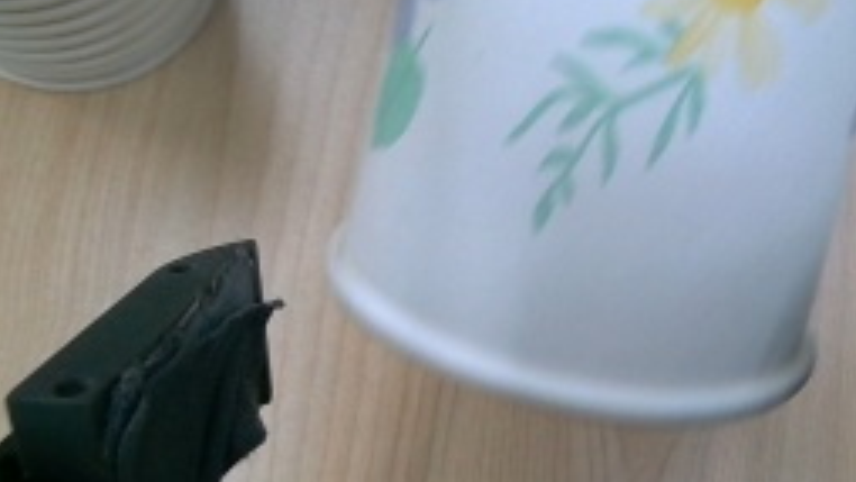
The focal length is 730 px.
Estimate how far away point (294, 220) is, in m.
0.186
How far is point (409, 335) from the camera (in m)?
0.083
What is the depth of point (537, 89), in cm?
7.4
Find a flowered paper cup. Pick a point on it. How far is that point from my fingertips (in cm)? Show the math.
Where the fingertips would meet: pixel (557, 318), depth ≈ 11.4 cm
Flowered paper cup: pixel (625, 139), depth ≈ 7.4 cm
Ahead = object depth - fingertip depth = 7.4 - 11.4 = -4.0 cm
Right of the fingertips ≈ 0.4 cm
Down from the fingertips ≈ -2.1 cm
Distance = √(ahead² + right² + down²) = √((-4.0)² + 0.4² + (-2.1)²) = 4.5 cm
